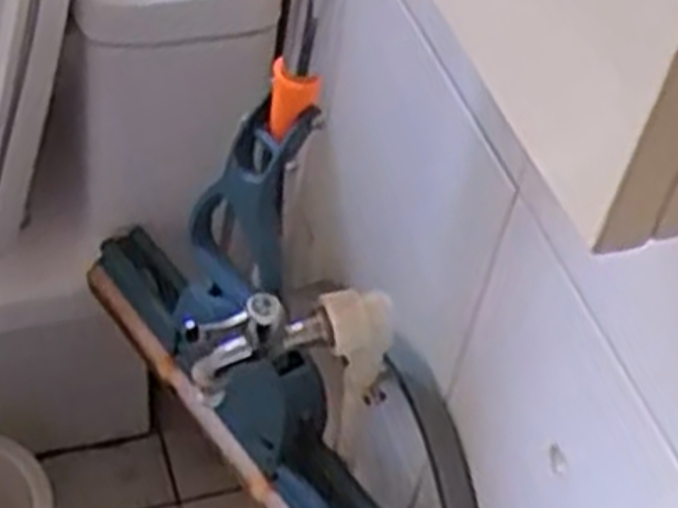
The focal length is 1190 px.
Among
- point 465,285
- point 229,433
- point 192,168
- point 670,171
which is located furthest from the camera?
point 192,168

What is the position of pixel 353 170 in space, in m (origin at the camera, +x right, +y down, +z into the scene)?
(0.008, -0.051, 0.721)

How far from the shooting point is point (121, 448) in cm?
146.9

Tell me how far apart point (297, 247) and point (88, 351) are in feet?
1.605

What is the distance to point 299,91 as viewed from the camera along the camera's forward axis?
682 mm

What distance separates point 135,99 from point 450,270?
1.118 feet

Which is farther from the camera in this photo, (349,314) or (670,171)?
(349,314)

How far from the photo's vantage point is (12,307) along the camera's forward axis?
1.106 metres

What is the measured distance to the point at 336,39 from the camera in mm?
659

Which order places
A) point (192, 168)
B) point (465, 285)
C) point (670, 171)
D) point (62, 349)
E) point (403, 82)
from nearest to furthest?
point (670, 171) → point (403, 82) → point (465, 285) → point (192, 168) → point (62, 349)

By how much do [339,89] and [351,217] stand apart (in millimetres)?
98

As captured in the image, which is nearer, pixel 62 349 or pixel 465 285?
pixel 465 285

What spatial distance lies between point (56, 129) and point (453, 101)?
0.424 meters

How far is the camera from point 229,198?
77.1cm

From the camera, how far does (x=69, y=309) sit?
111.7 centimetres

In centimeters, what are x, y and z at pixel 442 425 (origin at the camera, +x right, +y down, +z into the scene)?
(6.8, 11.4, 81.5)

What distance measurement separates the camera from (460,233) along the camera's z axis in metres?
0.744

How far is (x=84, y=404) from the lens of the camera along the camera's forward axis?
1353 mm

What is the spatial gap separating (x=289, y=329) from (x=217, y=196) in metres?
0.098

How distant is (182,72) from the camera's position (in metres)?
0.943

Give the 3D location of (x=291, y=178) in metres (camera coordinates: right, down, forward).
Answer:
(-0.030, -0.047, 0.733)

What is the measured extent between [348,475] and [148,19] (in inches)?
15.10

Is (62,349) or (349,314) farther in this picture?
(62,349)
